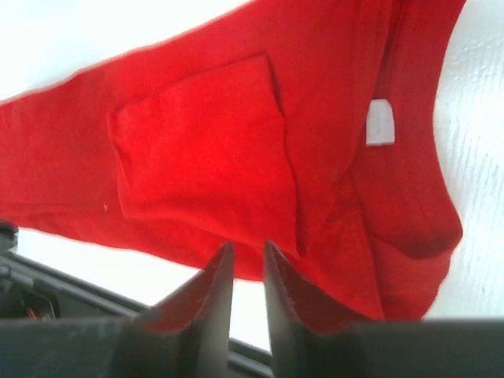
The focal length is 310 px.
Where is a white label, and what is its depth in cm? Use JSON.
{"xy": [380, 127], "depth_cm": 17.6}
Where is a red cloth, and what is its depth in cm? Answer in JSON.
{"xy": [216, 135], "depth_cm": 23.1}
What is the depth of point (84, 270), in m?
0.43
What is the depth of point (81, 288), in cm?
43.5
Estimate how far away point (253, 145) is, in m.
0.22
